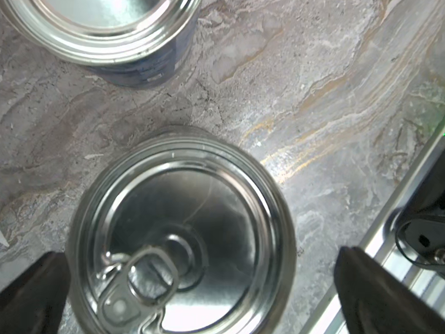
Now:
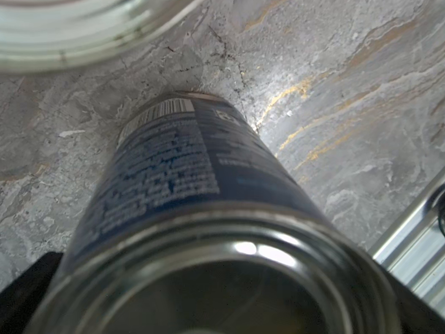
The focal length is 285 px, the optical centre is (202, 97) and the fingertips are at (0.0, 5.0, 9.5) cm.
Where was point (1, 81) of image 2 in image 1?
[49, 116]
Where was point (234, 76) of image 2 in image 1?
[215, 115]
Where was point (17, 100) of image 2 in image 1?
[58, 130]
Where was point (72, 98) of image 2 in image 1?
[97, 129]
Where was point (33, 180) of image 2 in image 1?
[61, 194]
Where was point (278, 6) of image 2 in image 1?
[244, 66]
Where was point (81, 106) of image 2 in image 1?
[102, 135]
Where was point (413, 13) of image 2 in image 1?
[343, 70]
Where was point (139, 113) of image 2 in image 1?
[145, 140]
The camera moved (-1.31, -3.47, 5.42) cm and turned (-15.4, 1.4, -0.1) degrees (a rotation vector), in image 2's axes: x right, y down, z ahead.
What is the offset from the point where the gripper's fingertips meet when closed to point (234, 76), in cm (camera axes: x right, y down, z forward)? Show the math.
Same point in image 1: (215, 115)
Lens distortion: small, but non-square pixels can throw off triangulation
Depth by eye ≈ 15.9 cm
Right of the camera = (x - centre x) × depth / focal length = (234 - 202) × 15.9 / 285 = 1.8 cm
Down from the camera = (y - centre y) × depth / focal length = (76 - 97) × 15.9 / 285 = -1.2 cm
Offset = (right, down, depth) - fingertips = (1.8, -1.2, 15.9) - (0.0, 5.0, 9.5) = (1.8, -6.2, 6.4) cm
If I closed now, would that point be between the fingertips? no
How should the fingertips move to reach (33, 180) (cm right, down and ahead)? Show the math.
Same point in image 1: (61, 194)
Lens distortion: small
Corrected for the turn = (61, 194) rotated by (15.4, -1.4, 0.1) degrees = (60, 114)
Shift in y = 114 - 180 = -66 px
Pixels from centre = 114 - 97 = 17 px
Depth = (focal length × move down - pixels from centre × move ahead) / shift = (285 × (-3.47) - 17 × 5.42) / (-66) = (-988.95 - 92.14) / (-66) = -1081.09 / (-66) = 16.4 cm
Right of the camera ≈ -9.7 cm
Down from the camera ≈ 4.5 cm
Offset = (right, down, depth) - fingertips = (-9.7, 4.5, 16.4) - (0.0, 5.0, 9.5) = (-9.7, -0.5, 6.9) cm
If I closed now, would that point be between the fingertips? no
